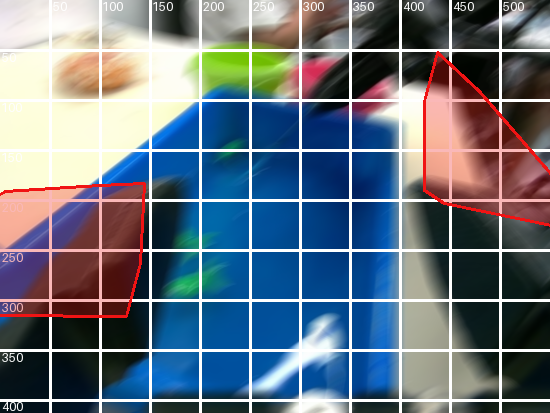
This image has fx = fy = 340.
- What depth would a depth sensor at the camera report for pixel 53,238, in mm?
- 181 millimetres
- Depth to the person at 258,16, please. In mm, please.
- 863 millimetres
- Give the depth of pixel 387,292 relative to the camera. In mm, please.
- 167 millimetres
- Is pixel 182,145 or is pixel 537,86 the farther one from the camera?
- pixel 537,86
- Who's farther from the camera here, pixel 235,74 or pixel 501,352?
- pixel 235,74
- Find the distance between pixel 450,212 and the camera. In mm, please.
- 78 millimetres
